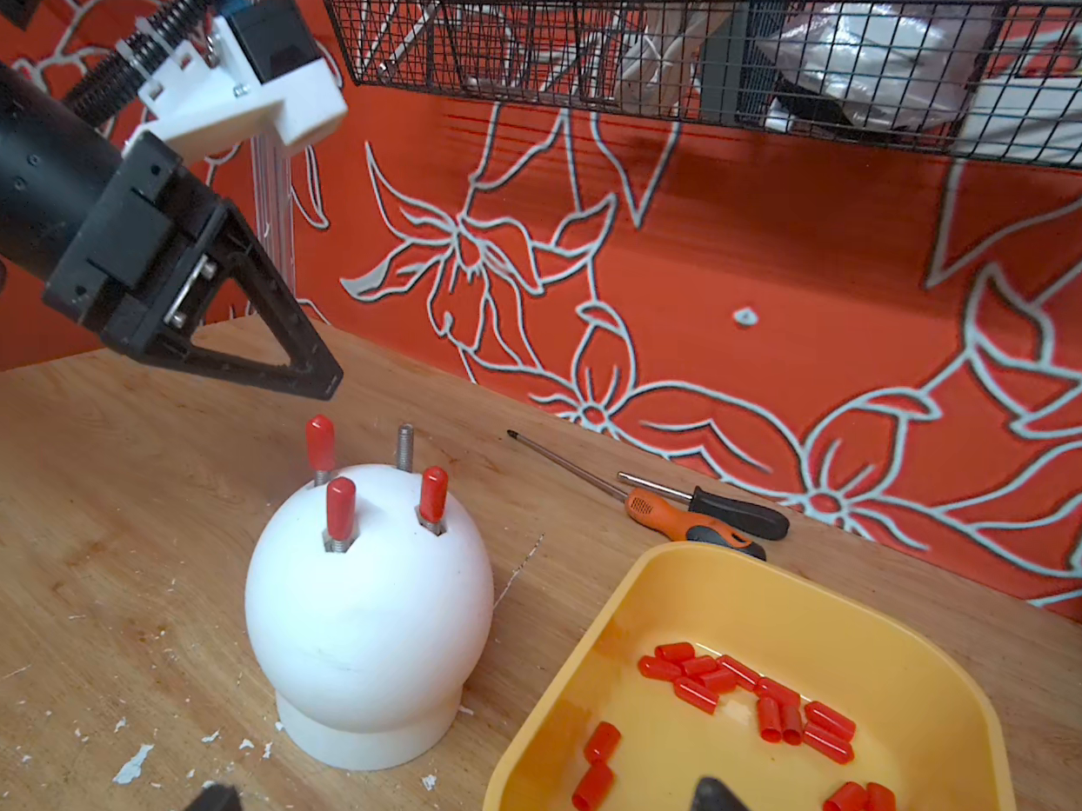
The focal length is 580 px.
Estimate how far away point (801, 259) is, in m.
0.49
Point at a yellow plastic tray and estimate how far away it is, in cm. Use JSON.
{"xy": [930, 683], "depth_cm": 28.9}
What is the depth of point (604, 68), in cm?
42.2
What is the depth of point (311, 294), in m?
0.85
